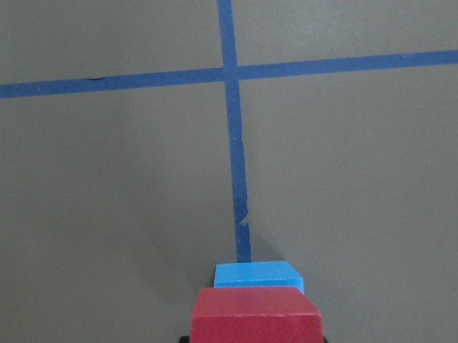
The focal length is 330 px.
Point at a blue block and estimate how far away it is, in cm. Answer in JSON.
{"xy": [262, 278], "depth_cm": 18.2}
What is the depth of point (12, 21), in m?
0.235
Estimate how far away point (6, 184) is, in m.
0.229
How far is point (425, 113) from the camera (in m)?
0.230
